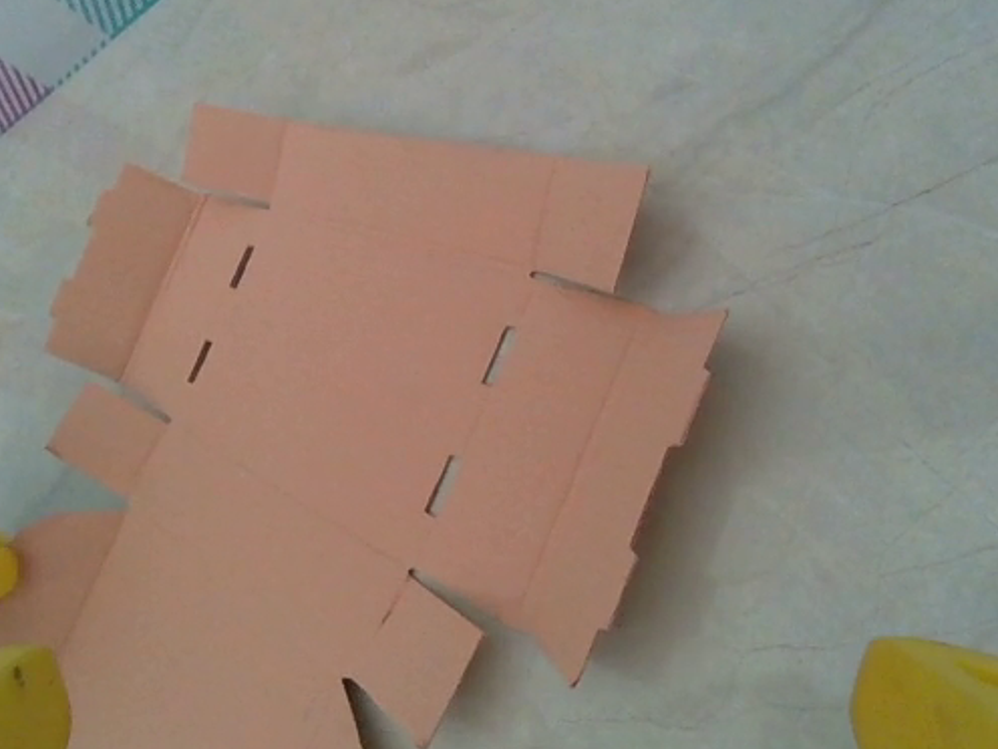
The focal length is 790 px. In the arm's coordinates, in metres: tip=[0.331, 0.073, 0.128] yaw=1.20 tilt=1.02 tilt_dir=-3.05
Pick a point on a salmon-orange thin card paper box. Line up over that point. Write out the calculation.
Salmon-orange thin card paper box: pixel (389, 407)
Where the gripper would land: (759, 701)
Offset right in the picture ≈ -0.107 m
Offset up in the picture ≈ 0.097 m
Picture right, in the arm's axes = (cos(yaw), sin(yaw)) = (cos(1.20), sin(1.20)) = (0.362, 0.932)
Picture up, in the arm's axes = (-sin(yaw), cos(yaw)) = (-0.932, 0.362)
Move = offset right * picture right + offset up * picture up = -0.107 * (0.362, 0.932) + 0.097 * (-0.932, 0.362) = (-0.129, -0.065) m
New position = tip + move = (0.331, 0.073) + (-0.129, -0.065) = (0.202, 0.008) m
Distance to move = sqrt((-0.129)^2 + (-0.065)^2) = 0.144 m
Lined up before the move (within 0.02 m)? 0.144 >= 0.02, so no
